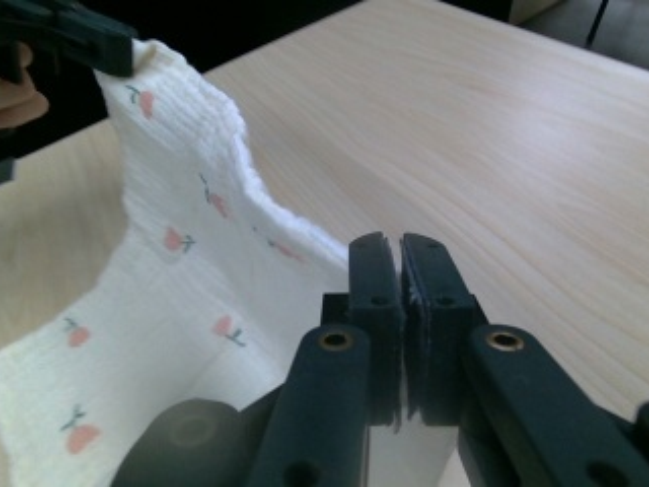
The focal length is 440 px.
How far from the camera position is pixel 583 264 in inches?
9.98

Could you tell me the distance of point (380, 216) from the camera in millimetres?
317

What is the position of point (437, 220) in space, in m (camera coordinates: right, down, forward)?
(0.079, -0.016, 0.302)

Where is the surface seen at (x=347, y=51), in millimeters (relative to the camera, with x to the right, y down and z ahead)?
(27, -217, 497)

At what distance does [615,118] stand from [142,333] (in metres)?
0.379

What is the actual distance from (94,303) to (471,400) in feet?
1.024

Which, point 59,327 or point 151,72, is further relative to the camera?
point 59,327

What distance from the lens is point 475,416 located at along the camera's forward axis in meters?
0.069

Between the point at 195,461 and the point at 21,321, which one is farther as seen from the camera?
the point at 21,321

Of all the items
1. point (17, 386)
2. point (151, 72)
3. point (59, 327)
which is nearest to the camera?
point (151, 72)

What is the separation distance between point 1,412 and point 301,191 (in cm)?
24.0

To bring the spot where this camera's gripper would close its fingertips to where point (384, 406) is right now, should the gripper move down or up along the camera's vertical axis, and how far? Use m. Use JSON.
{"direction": "down", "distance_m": 0.023}

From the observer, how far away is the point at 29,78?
0.988 ft

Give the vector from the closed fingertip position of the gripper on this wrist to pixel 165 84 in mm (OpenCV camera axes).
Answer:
(-103, -93, 134)

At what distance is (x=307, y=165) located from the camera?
0.375 metres

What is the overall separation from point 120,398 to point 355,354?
9.57 inches

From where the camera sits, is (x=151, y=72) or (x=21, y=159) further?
(x=21, y=159)

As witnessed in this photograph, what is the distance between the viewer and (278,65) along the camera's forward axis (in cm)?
50.8

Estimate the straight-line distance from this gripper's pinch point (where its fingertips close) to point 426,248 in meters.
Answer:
0.013

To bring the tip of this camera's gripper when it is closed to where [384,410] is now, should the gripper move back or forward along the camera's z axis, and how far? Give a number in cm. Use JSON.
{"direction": "back", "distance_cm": 3.4}

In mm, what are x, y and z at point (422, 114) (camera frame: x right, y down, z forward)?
(88, -115, 387)

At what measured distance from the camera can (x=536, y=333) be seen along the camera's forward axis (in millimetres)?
233

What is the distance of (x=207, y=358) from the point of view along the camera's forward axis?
267mm

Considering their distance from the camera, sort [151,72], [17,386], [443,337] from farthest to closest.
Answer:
[17,386]
[151,72]
[443,337]

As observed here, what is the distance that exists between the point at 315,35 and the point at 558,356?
18.43 inches

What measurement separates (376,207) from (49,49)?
8.61 inches

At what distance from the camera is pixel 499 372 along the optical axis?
2.38 inches
